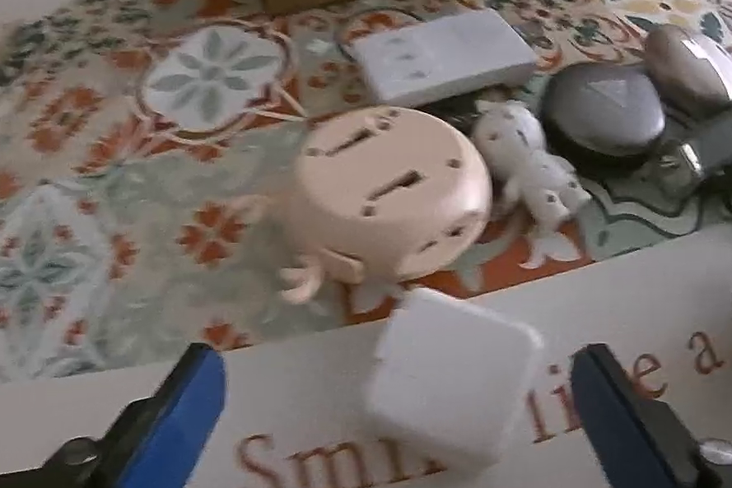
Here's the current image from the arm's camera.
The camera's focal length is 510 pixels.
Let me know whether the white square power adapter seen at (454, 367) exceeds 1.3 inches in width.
yes
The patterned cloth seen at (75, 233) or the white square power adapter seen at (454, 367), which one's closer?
white square power adapter
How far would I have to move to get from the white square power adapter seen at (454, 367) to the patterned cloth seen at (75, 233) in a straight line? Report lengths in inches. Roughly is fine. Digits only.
7
